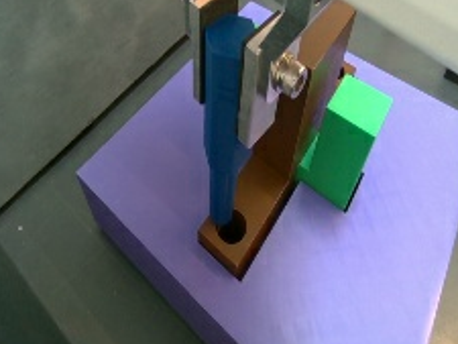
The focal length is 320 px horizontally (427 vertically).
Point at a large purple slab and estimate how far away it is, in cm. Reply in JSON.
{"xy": [330, 322], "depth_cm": 18.1}
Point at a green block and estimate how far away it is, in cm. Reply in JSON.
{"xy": [334, 161], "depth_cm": 20.1}
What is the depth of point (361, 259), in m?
0.199
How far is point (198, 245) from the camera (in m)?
0.205
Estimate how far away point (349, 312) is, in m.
0.183
